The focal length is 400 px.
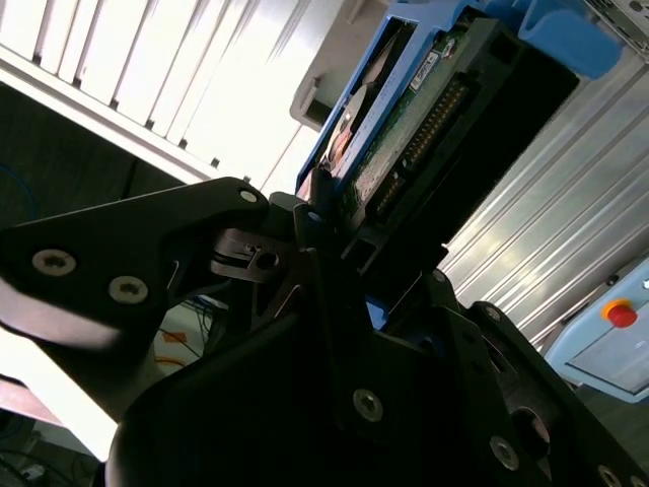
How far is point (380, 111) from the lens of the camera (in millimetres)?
142

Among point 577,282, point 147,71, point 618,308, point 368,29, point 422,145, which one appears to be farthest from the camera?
point 577,282

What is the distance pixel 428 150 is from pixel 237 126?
1.184 feet

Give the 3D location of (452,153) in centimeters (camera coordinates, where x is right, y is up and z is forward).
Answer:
(3.5, 2.4, 11.0)

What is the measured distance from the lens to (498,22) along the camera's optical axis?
98 millimetres

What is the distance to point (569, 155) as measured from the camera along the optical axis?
1.470 ft

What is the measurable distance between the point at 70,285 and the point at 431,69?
10.9 centimetres

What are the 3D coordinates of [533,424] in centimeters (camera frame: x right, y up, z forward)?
(5.3, -4.6, 10.0)

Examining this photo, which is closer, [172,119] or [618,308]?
[172,119]

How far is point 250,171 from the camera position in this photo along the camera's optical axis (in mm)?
462

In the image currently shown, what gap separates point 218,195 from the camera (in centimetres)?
10.6

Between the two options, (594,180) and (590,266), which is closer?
(594,180)

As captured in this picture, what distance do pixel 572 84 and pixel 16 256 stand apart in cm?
12.7

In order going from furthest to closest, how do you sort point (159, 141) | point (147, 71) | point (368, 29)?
point (159, 141), point (147, 71), point (368, 29)

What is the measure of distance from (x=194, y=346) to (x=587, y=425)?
5.176ft

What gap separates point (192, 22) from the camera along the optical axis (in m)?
0.383

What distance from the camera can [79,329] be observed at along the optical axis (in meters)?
0.065

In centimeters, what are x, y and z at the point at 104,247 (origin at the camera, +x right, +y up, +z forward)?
(-4.2, -0.1, 7.7)

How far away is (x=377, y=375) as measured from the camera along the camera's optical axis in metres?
0.075

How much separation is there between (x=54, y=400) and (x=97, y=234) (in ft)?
0.101

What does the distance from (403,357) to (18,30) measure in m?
0.491

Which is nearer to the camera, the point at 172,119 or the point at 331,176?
the point at 331,176

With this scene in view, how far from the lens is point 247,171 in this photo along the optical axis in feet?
1.517
